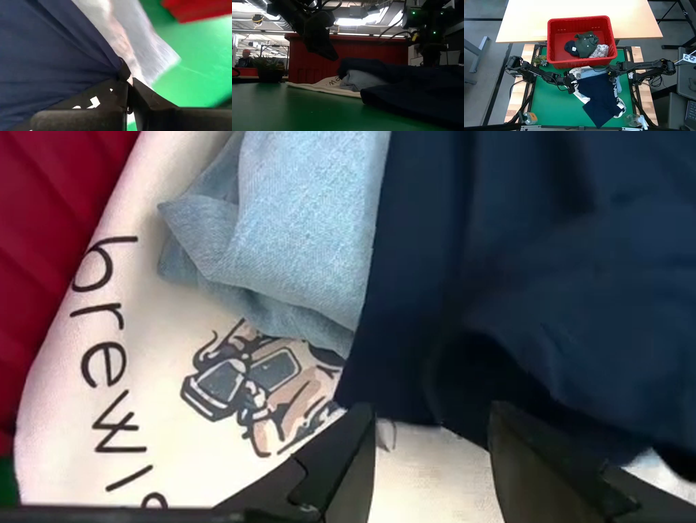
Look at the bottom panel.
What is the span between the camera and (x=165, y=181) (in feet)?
0.665

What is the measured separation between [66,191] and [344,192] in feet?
0.386

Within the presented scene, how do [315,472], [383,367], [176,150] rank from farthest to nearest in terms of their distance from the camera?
[176,150], [383,367], [315,472]

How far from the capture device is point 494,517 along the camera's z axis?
16.6 cm

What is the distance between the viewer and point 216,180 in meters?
0.199

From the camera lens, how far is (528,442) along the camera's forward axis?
0.078 meters

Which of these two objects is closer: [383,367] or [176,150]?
[383,367]

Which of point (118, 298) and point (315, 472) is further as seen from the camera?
point (118, 298)

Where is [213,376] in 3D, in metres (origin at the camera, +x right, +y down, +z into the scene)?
(-0.059, 0.022, 0.200)

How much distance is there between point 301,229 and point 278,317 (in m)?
0.048

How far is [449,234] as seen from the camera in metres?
0.164

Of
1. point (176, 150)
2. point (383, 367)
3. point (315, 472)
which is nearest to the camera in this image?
point (315, 472)

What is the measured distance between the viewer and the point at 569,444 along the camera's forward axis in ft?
0.252

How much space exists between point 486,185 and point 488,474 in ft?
0.375

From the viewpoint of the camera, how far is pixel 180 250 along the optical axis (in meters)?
0.201

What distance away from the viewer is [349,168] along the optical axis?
0.172 m

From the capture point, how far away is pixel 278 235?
158 millimetres

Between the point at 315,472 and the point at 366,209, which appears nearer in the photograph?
the point at 315,472

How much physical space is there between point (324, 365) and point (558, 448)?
0.440 ft

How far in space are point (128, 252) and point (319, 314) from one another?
85 mm

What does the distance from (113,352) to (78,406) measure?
2.5cm

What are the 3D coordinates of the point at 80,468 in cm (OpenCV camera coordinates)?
(-10.6, 5.7, 17.9)

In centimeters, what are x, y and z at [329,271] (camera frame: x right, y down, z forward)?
(-0.6, -1.9, 15.5)
